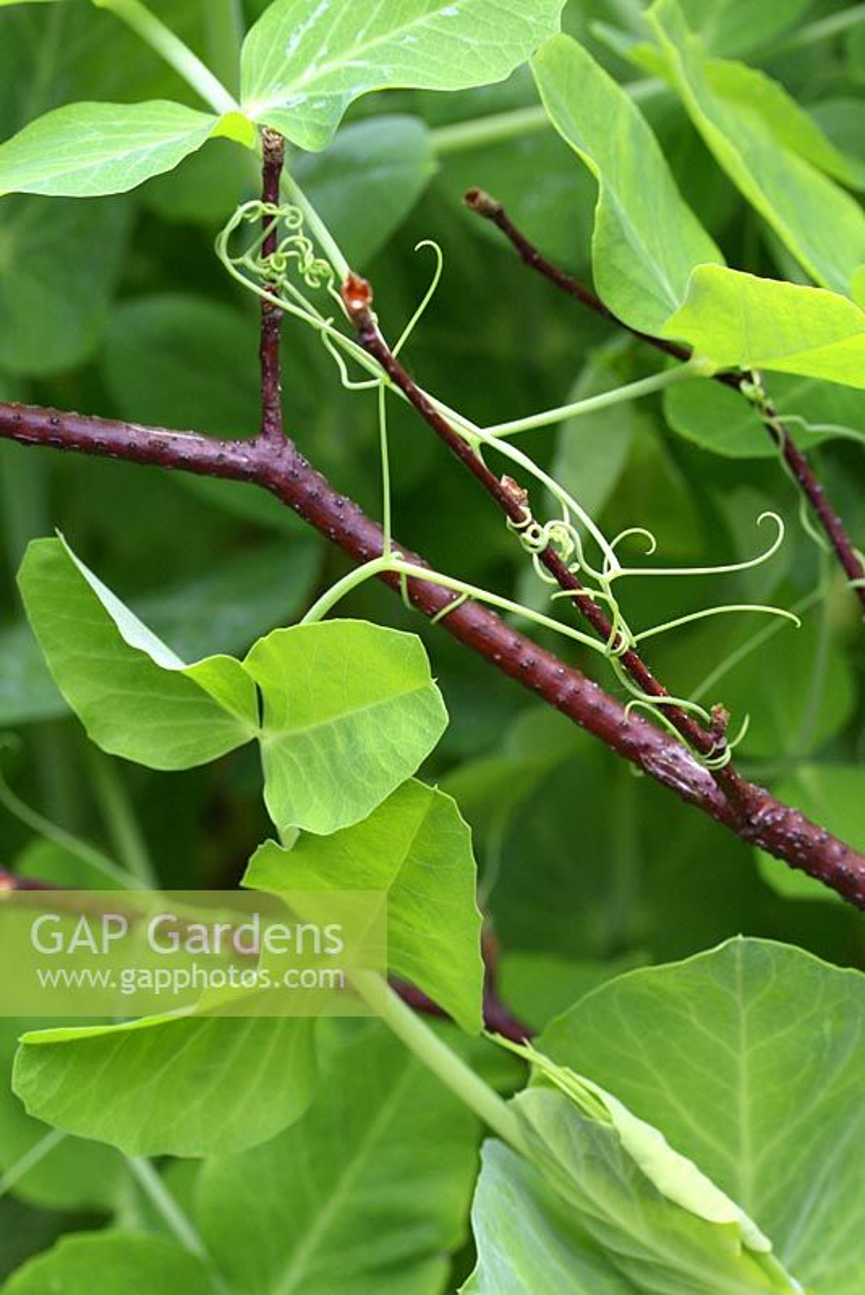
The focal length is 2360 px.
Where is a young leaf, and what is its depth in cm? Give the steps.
Pixel: (172, 1082)
Edges: (13, 1085), (315, 1075)
Size in pixels = sqrt((315 - 13)**2 + (1085 - 1075)**2) = 302 px
Real size ~ 4.6 cm
Depth = focal length * real size / size in pixels = 2360 * 4.6 / 302 = 35.9 cm
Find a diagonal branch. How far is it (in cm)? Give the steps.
Pixel: (548, 557)
Edges: (344, 290), (747, 805)
Size in pixels = sqrt((747 - 344)**2 + (805 - 290)**2) = 654 px
Real size ~ 9.1 cm
Depth = focal length * real size / size in pixels = 2360 * 9.1 / 654 = 32.8 cm
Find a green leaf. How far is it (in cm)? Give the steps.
Pixel: (214, 701)
Edges: (36, 633), (428, 753)
Size in pixels = sqrt((428 - 36)**2 + (753 - 633)**2) = 410 px
Real size ~ 5.9 cm
Depth = focal length * real size / size in pixels = 2360 * 5.9 / 410 = 34.0 cm
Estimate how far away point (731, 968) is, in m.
0.346
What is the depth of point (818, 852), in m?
0.352
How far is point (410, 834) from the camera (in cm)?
33.5
